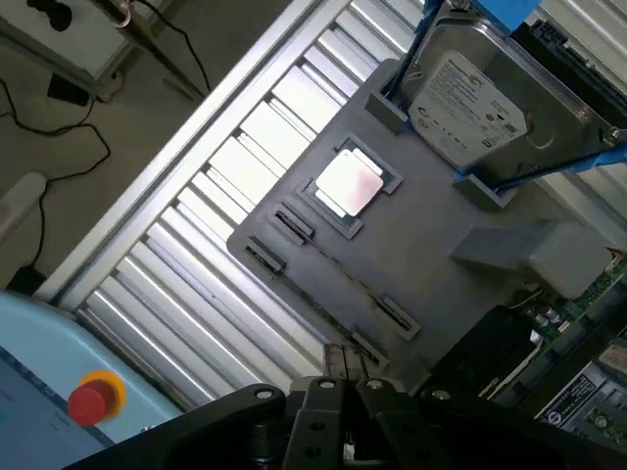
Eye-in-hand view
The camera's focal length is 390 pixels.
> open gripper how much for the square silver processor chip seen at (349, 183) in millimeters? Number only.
48
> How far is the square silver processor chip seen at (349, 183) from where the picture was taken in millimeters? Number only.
300
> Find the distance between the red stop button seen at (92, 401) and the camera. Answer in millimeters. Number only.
271
